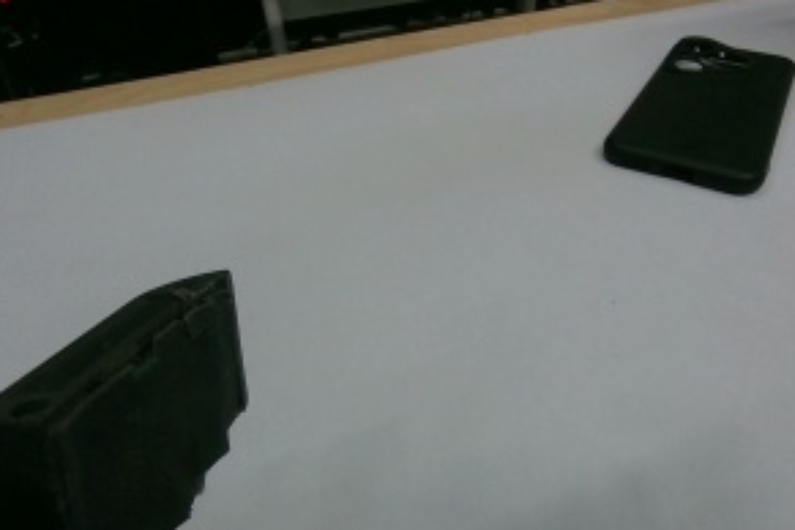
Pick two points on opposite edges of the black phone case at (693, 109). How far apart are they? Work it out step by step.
Actual size ≈ 7.4 cm
Opposite edges: (638, 96), (777, 130)
Size in pixels = √((777 − 638)² + (130 − 96)²) = 143 px
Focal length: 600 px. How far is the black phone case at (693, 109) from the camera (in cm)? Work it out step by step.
Distance from the camera = focal length × actual size ÷ size in pixels = 600 × 7.4 ÷ 143 = 31.0 cm
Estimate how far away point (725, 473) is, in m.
0.170
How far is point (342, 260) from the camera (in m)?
0.243
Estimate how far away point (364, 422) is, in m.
0.185
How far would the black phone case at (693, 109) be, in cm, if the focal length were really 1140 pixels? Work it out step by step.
Distance from the camera = focal length × actual size ÷ size in pixels = 1140 × 7.4 ÷ 143 = 59.0 cm
